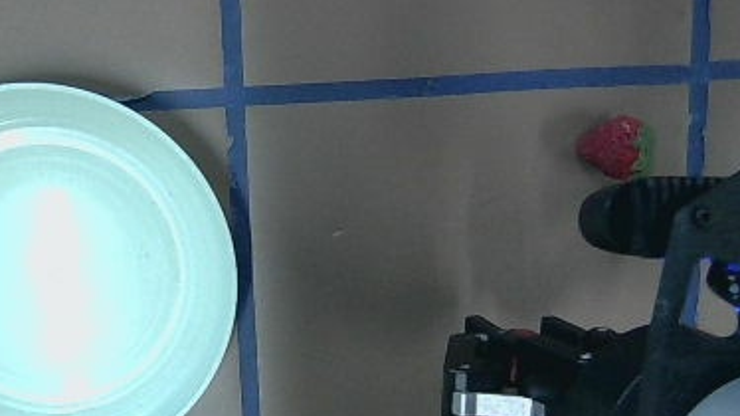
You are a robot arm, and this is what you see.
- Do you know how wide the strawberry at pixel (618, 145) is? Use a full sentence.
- The span of the strawberry at pixel (618, 145) from edge to edge is 3.1 centimetres.
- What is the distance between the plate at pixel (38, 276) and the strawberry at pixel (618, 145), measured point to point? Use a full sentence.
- The 3D distance between the plate at pixel (38, 276) and the strawberry at pixel (618, 145) comes to 29.8 centimetres.
